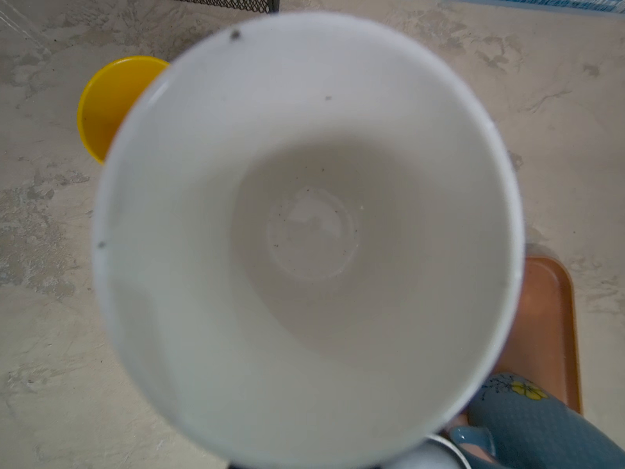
Estimate depth: the point at (527, 402).
=> 9.3 inches
Need depth of the point at (586, 317) from the camera.
=> 11.5 inches
What's the camera depth reading for the point at (486, 62)?
=> 12.1 inches
What's the distance between the point at (21, 148) and the point at (586, 317)?
=> 24.9 inches
Estimate depth: the point at (620, 131).
=> 12.2 inches
